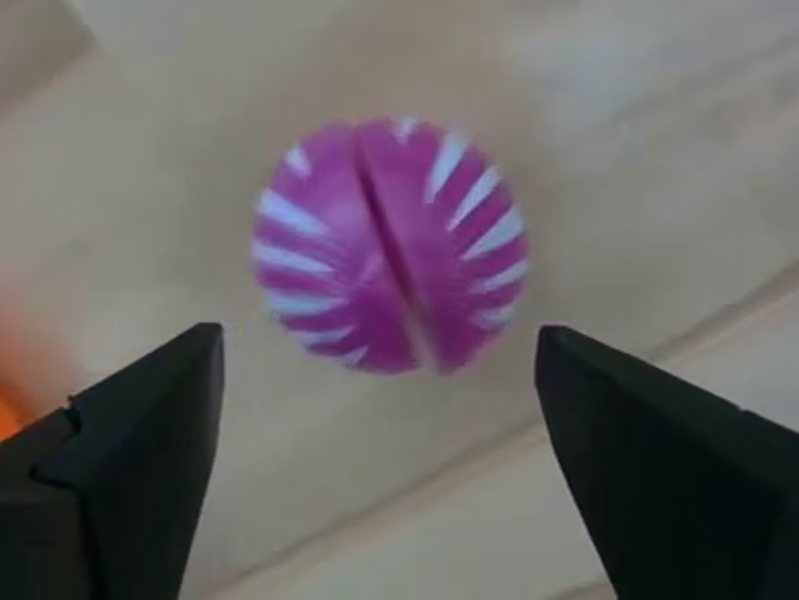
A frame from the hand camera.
<question>Let's figure out how wide the purple striped ball is. No need to be exact. Tell me briefly.</question>
<answer>roughly 58 millimeters</answer>
<question>How far is the purple striped ball from where the picture was taken? No need to be exact. Tell me briefly.</question>
<answer>The camera is 131 millimeters from the purple striped ball.</answer>
